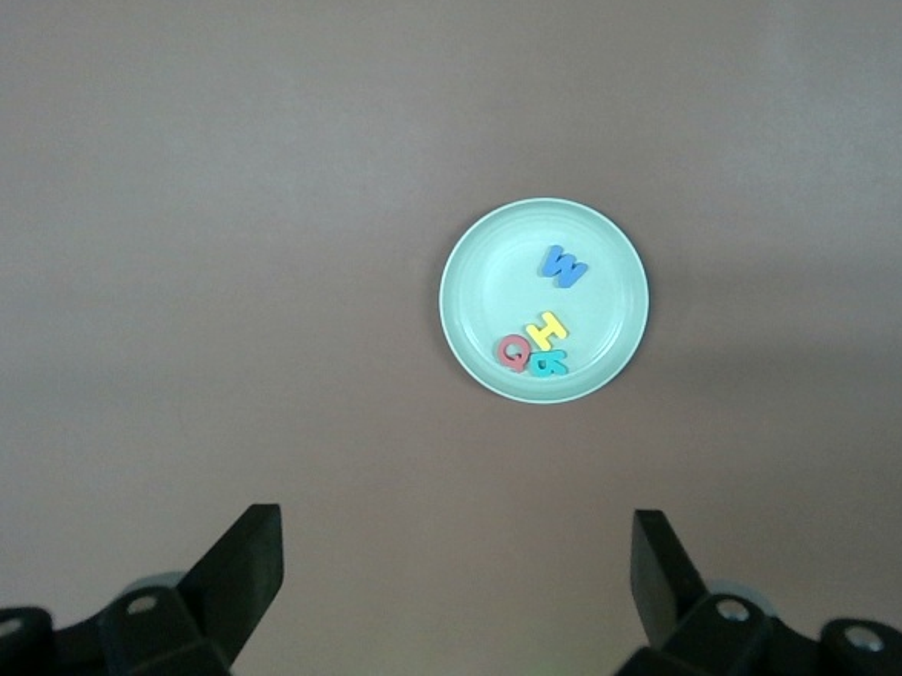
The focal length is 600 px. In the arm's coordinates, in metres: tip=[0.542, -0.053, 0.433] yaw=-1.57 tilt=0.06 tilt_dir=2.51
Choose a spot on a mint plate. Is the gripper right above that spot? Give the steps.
Mint plate: at (491, 270)
Where the gripper would land: (502, 315)
Error right in the picture ≈ -0.010 m
Error up in the picture ≈ 0.046 m
Picture right, in the arm's axes = (cos(yaw), sin(yaw)) = (cos(-1.57), sin(-1.57)) = (0.001, -1.000)
Picture up, in the arm's axes = (-sin(yaw), cos(yaw)) = (1.000, 0.001)
Move = error right × picture right + error up × picture up = -0.010 × (0.001, -1.000) + 0.046 × (1.000, 0.001) = (0.046, 0.010) m
Goal = tip + move = (0.542, -0.053) + (0.046, 0.010) = (0.588, -0.043) m
Length of the move = √(0.046² + 0.010²) = 0.047 m
Lined up (within 0.02 m)? 0.047 ≥ 0.02, so no
